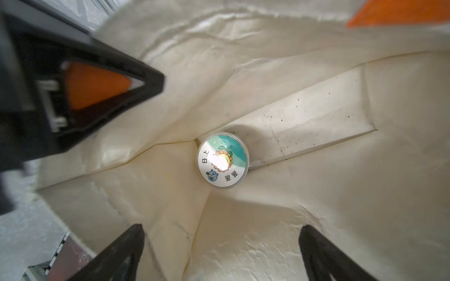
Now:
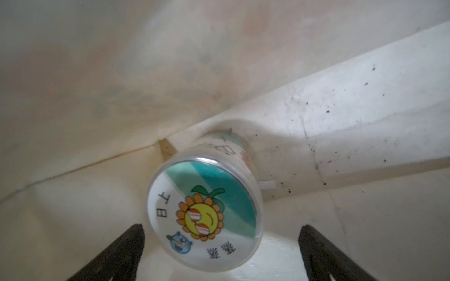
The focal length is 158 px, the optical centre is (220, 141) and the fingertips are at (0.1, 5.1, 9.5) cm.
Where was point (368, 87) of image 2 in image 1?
[297, 108]
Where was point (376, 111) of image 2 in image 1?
[303, 119]
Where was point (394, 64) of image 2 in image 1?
[306, 97]
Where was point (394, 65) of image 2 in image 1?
[307, 98]
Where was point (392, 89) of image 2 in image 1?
[307, 108]
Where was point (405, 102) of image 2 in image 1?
[314, 114]
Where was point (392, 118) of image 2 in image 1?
[310, 121]
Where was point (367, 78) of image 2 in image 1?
[297, 104]
